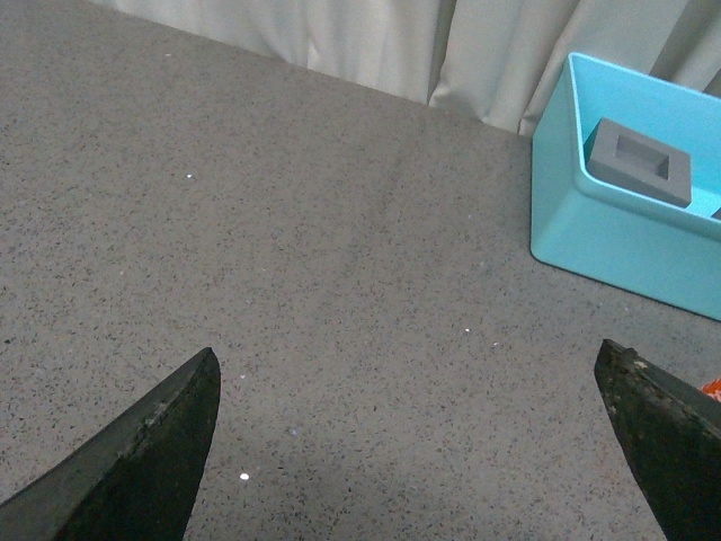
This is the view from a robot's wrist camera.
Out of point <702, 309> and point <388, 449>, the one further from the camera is point <702, 309>.
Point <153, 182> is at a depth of 0.394 m.
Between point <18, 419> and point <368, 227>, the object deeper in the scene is point <368, 227>.
